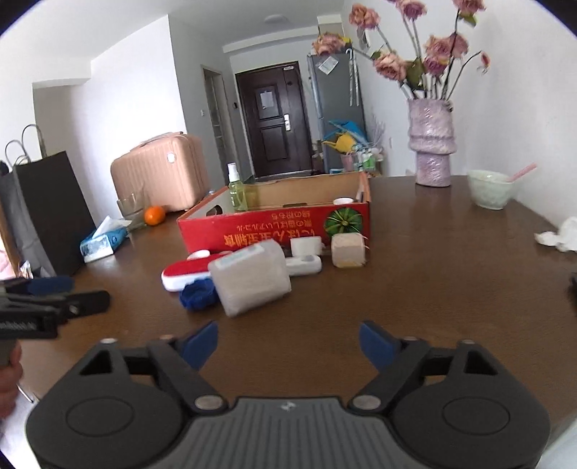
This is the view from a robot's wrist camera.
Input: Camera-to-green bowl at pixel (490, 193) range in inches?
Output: 17.0
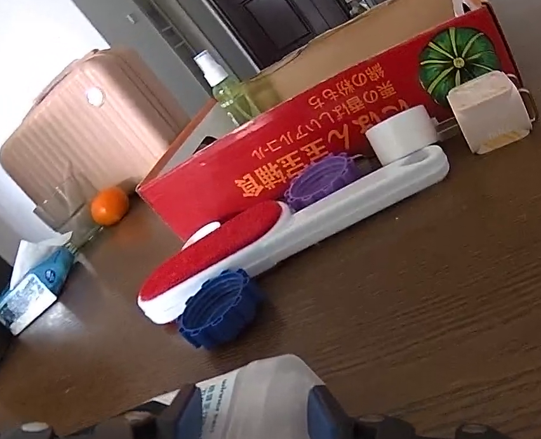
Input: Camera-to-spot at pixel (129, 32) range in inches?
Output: 121.5
